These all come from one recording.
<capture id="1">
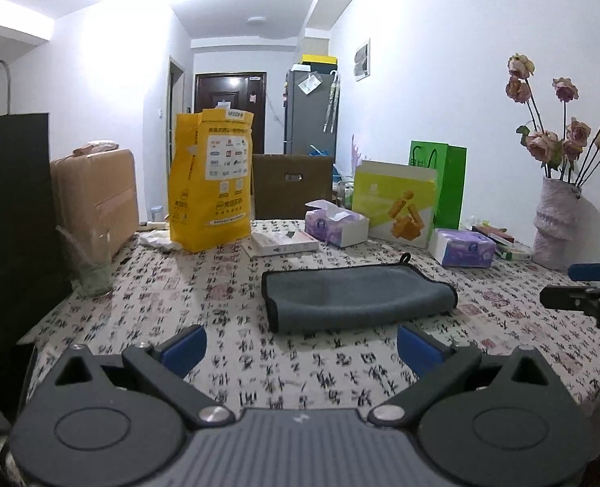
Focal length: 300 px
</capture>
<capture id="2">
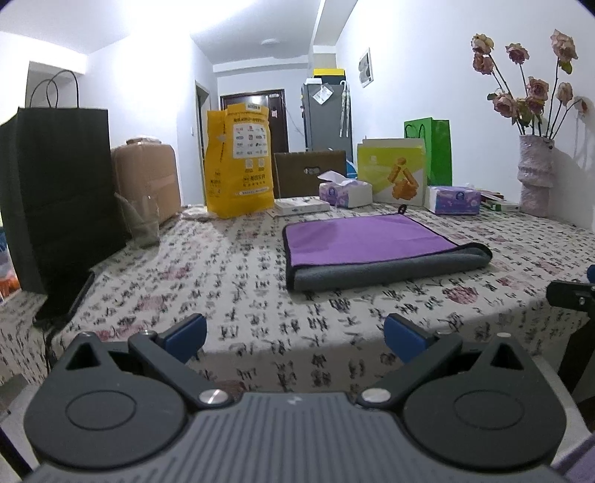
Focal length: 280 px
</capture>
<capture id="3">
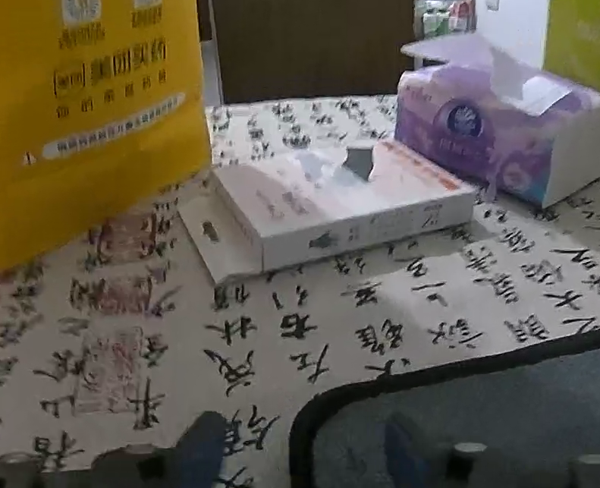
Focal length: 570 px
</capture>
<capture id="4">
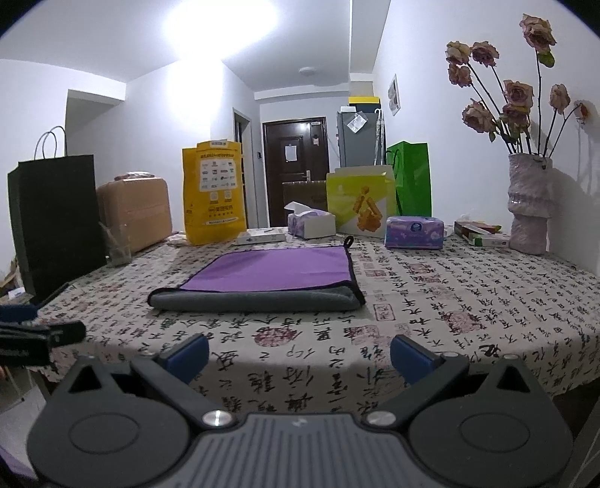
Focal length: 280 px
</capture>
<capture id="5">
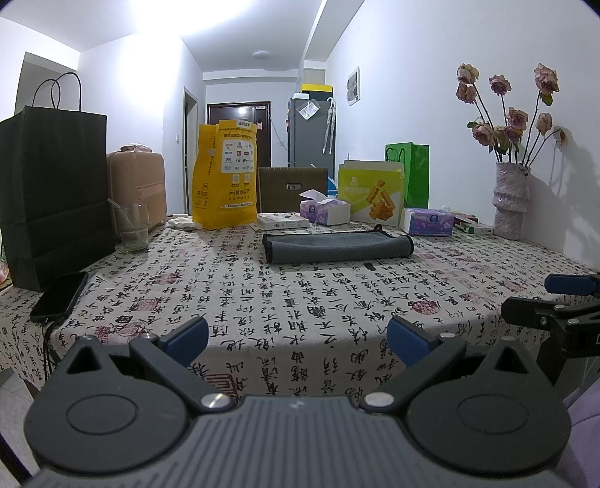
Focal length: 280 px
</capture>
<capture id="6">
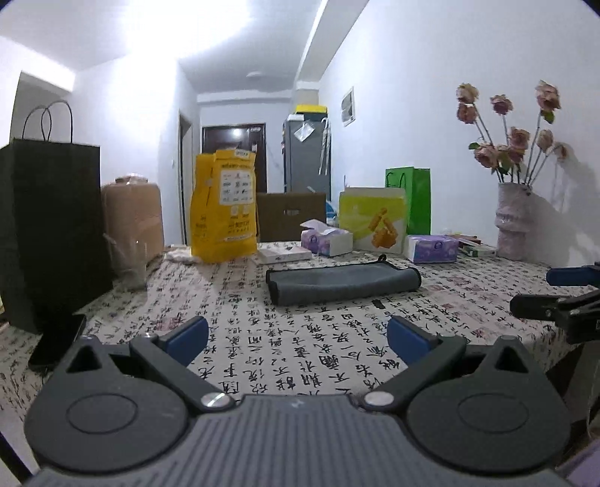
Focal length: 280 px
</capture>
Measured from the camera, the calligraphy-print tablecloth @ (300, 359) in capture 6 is 0.316 m away.
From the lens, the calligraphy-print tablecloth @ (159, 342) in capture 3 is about 0.244 m away.
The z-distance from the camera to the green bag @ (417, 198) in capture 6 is 0.832 m.
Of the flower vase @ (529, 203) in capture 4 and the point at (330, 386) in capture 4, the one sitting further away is the flower vase @ (529, 203) in capture 4.
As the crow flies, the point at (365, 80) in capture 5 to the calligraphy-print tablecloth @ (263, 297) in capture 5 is 2.421 m.
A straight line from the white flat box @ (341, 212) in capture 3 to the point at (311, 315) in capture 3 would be 0.063 m long.
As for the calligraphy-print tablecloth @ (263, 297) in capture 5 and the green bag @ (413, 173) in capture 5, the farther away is the green bag.
